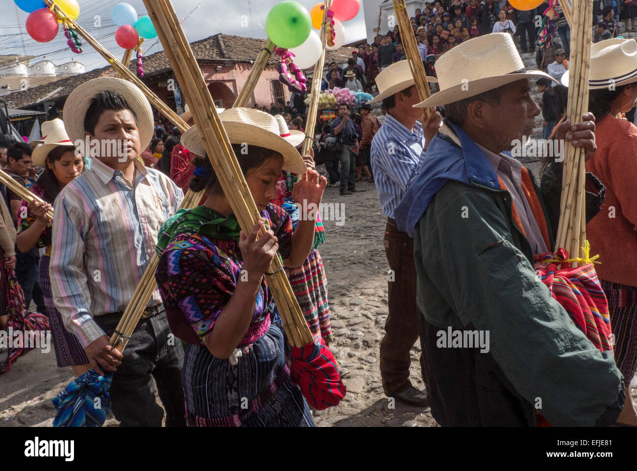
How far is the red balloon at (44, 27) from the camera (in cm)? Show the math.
Opposite edges: (45, 7), (45, 42)
True size ≈ 23.7 cm
Apparent size = 42 - 7 = 35 px
Focal length ≈ 480 px
Depth = focal length * true size / apparent size = 480 * 23.7 / 35 = 325.0 cm
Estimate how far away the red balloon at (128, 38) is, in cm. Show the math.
Opposite edges: (127, 24), (127, 49)
True size ≈ 19.4 cm
Apparent size = 49 - 24 = 25 px
Depth = focal length * true size / apparent size = 480 * 19.4 / 25 = 372.5 cm
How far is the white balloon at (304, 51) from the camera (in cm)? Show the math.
Opposite edges: (293, 62), (320, 40)
True size ≈ 25.4 cm
Apparent size = sqrt((320 - 293)^2 + (62 - 40)^2) = 35 px
Depth = focal length * true size / apparent size = 480 * 25.4 / 35 = 348.3 cm
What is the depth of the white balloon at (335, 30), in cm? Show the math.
Opposite edges: (334, 18), (332, 50)
True size ≈ 23.9 cm
Apparent size = sqrt((334 - 332)^2 + (50 - 18)^2) = 32 px
Depth = focal length * true size / apparent size = 480 * 23.9 / 32 = 358.5 cm
